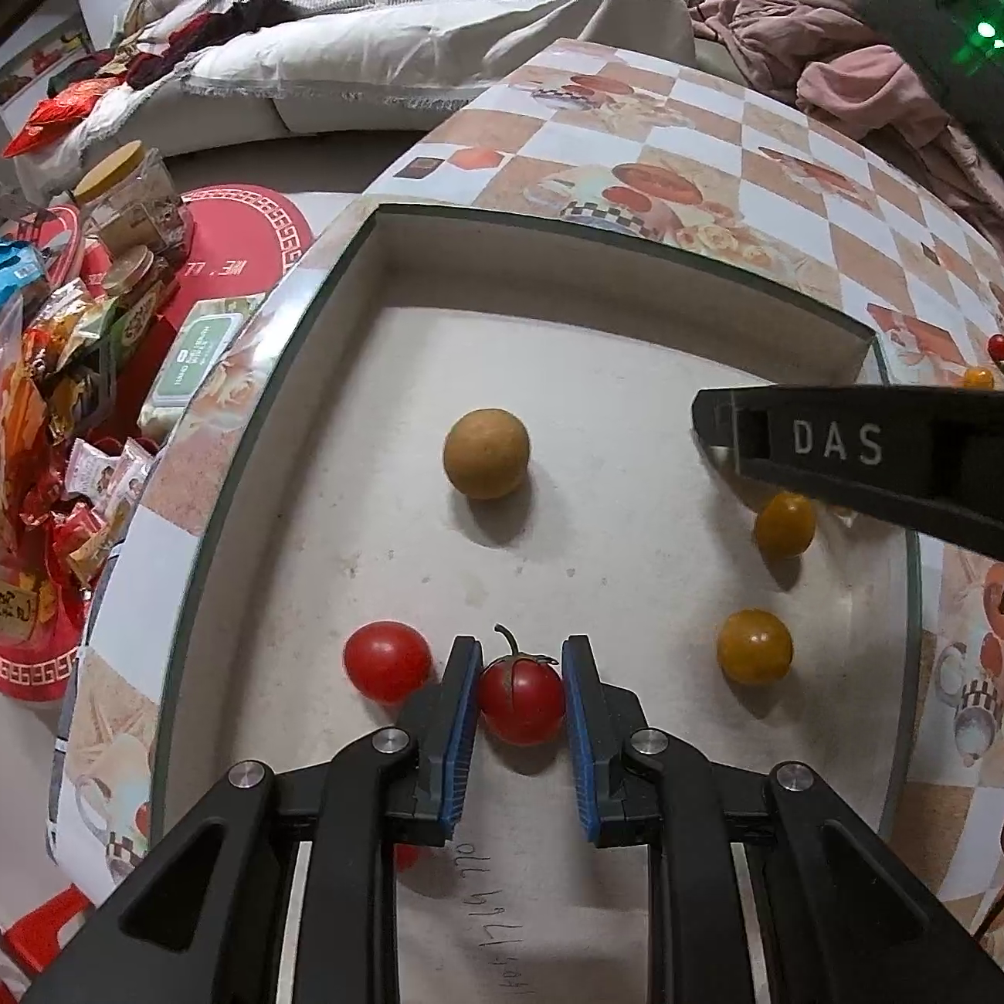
The white tray located at (448, 311) doesn't move. Which direction in the frame, up or down, does the red tomato located at (388, 660) have to travel to reach it? up
With the red tomato located at (388, 660) as the reference, is the brown fruit located at (486, 451) down or up on screen? up
The white tray located at (448, 311) is the target. Does the red tomato located at (388, 660) need to go farther from the camera or closer to it to reach it? Answer with one word. farther
Is the brown fruit located at (486, 451) too wide to fit between gripper fingers that open to 0.48 in? Answer yes or no. yes
